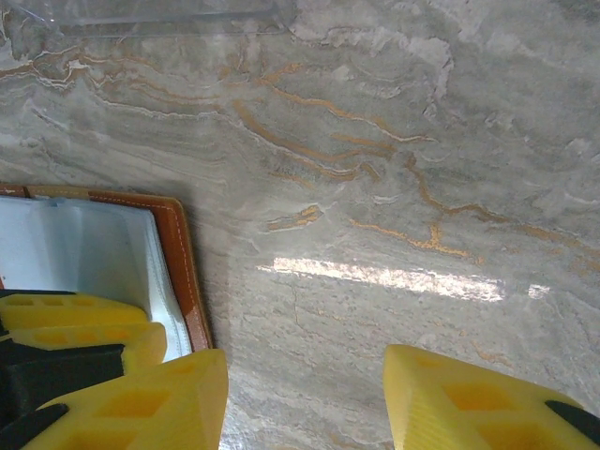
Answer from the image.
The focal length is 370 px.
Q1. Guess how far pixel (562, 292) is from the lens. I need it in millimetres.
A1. 119

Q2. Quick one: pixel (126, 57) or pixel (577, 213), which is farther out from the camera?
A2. pixel (126, 57)

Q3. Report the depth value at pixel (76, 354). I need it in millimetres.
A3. 124

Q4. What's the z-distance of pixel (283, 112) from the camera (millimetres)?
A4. 132

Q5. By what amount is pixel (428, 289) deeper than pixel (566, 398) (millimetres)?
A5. 72

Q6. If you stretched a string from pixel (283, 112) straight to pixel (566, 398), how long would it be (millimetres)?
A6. 112

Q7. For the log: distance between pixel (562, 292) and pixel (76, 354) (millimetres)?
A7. 165

